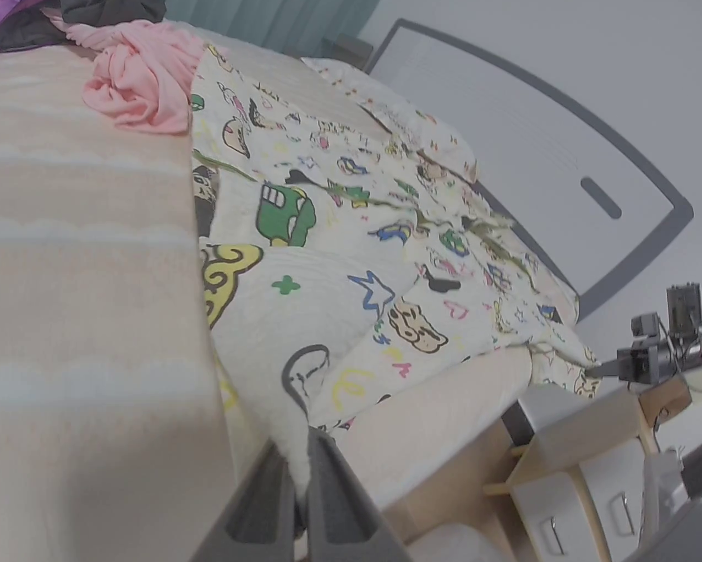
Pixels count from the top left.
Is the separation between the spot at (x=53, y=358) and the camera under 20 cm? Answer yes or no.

yes

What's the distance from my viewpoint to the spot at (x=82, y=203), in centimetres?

That's 10.7 cm.

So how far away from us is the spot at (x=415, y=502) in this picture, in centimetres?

Roughly 55.8 cm from the viewpoint.

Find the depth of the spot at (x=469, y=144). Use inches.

Its depth is about 38.7 in.

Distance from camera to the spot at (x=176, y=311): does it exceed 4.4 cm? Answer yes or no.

yes

